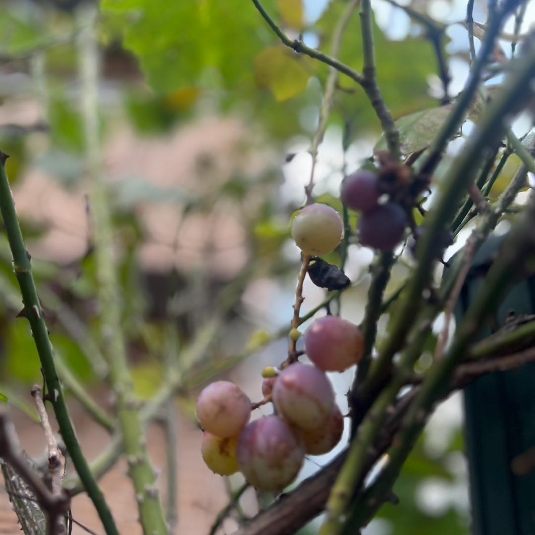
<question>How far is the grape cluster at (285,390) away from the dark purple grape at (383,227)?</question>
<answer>Approximately 4.9 cm</answer>
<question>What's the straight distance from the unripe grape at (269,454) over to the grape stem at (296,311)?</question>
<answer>Approximately 4.7 cm</answer>
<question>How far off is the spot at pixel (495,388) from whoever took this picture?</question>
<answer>Approximately 32.9 cm</answer>
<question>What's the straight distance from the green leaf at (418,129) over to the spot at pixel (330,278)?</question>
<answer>Approximately 6.3 cm</answer>
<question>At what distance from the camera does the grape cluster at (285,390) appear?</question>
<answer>Approximately 23.9 cm</answer>
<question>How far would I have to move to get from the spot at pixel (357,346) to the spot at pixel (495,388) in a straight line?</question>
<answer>Approximately 10.8 cm</answer>
